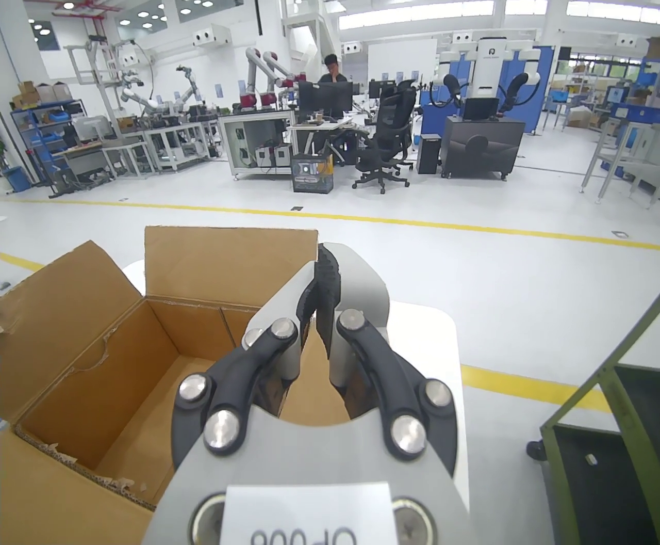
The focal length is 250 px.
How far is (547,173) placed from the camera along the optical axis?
3.190 metres

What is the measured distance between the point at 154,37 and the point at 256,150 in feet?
18.256

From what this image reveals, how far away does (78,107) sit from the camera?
172.73 inches

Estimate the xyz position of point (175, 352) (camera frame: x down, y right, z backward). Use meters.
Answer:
(0.173, -0.283, -0.478)

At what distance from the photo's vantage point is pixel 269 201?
290.1 centimetres

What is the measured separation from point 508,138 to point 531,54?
3.316 ft

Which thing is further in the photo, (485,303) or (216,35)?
(216,35)

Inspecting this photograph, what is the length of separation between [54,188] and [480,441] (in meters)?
6.733

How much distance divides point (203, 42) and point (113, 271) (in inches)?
306.72

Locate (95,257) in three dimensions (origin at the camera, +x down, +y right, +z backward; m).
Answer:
(-0.010, -0.341, -0.364)

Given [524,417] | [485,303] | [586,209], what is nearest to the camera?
[524,417]

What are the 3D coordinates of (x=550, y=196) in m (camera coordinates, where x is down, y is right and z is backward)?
(-0.740, 2.540, -2.542)

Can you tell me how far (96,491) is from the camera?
0.586 feet

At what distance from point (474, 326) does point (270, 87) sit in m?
4.205

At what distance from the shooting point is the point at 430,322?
518mm

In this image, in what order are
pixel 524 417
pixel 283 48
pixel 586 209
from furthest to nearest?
pixel 283 48, pixel 586 209, pixel 524 417

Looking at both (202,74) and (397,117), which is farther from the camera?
(202,74)

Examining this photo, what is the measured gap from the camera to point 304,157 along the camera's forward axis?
9.510ft

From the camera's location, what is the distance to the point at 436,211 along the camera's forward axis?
2.387 meters

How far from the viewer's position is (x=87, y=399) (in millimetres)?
329

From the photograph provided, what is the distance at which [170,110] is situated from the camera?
4.484 metres

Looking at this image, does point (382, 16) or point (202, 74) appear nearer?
point (382, 16)

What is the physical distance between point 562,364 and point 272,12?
7.612m
